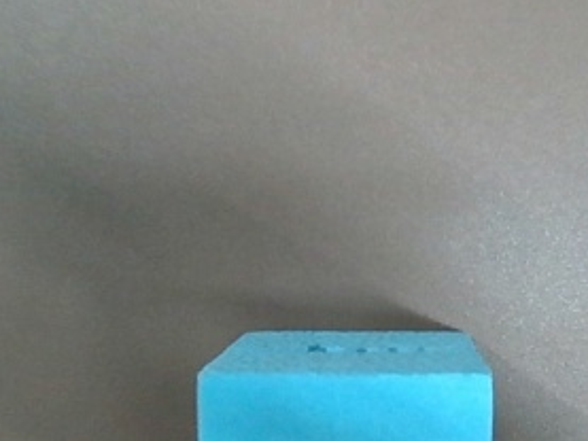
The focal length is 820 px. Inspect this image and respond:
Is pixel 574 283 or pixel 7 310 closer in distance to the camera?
pixel 574 283

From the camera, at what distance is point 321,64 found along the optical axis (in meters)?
0.220

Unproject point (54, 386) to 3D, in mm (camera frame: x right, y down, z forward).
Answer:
(-63, 45, 228)

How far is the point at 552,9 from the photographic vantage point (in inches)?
8.31

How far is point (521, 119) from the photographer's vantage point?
21.2 centimetres

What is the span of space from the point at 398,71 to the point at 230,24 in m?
0.046

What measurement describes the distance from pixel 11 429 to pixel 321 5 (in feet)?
0.460

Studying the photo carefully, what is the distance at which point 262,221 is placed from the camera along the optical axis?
0.221 metres

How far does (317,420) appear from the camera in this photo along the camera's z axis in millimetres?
162

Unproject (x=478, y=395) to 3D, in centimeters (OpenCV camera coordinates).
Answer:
(3.6, 3.4, 15.7)

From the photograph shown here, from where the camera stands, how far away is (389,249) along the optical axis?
0.216 m

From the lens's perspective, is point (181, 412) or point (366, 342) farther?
point (181, 412)

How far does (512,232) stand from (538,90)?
0.038m

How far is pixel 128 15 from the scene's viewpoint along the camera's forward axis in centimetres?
22.7

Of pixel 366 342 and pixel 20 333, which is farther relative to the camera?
pixel 20 333

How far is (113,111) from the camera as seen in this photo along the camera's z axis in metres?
0.227

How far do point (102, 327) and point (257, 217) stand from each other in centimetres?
5.1

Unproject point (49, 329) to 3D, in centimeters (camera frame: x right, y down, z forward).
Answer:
(-6.4, 2.9, 22.9)

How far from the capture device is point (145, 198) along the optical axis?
22.6 centimetres

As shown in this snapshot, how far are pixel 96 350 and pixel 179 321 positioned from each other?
24 mm

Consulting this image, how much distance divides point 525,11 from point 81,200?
5.01 inches
